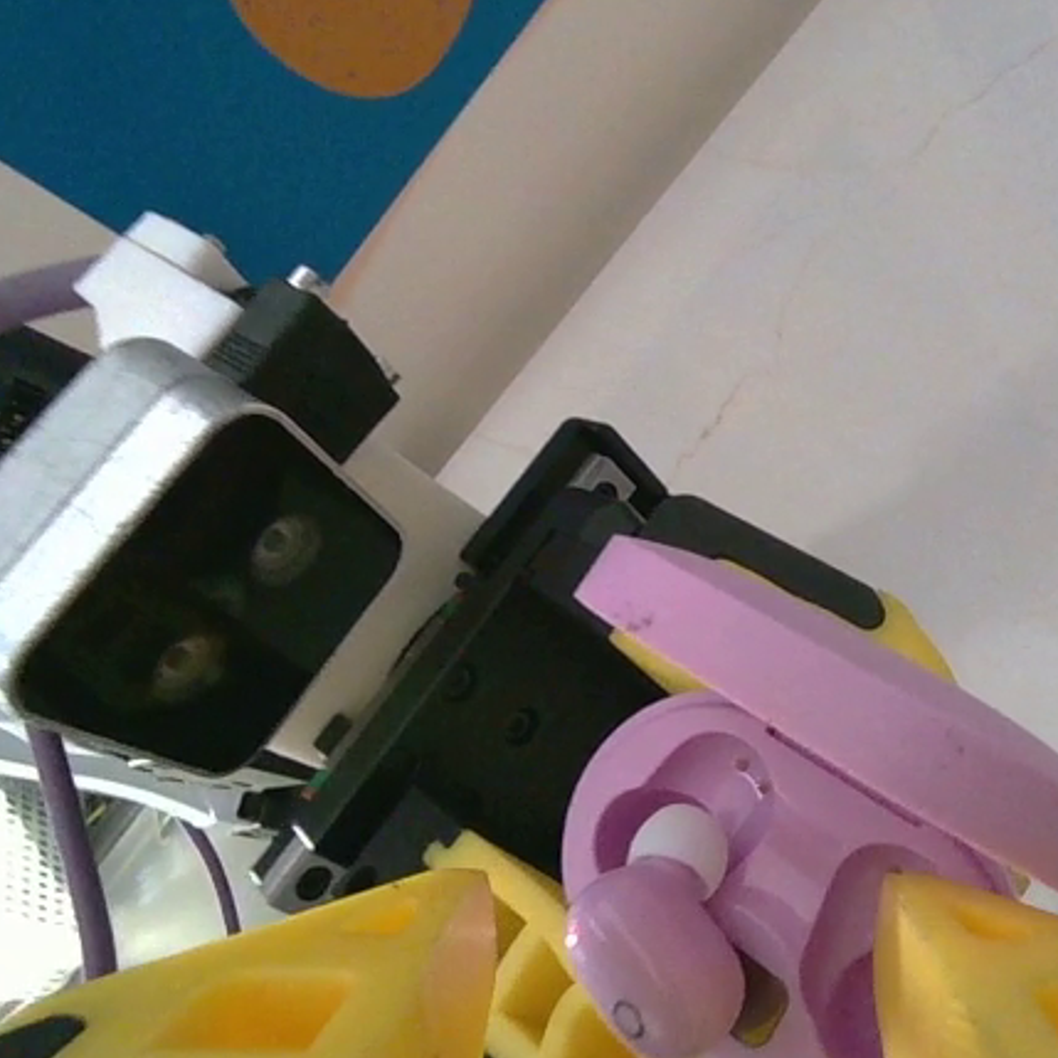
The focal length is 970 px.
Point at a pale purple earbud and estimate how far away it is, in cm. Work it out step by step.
Location: (652, 953)
Endpoints: (569, 949), (718, 928)
Apparent span = sqrt((718 - 569)^2 + (949 - 928)^2) = 150 px
True span ≈ 1.6 cm
Depth = focal length * true span / apparent span = 970 * 1.6 / 150 = 10.3 cm
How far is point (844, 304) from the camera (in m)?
0.549
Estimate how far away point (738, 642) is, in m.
0.096
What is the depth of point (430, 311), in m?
0.715
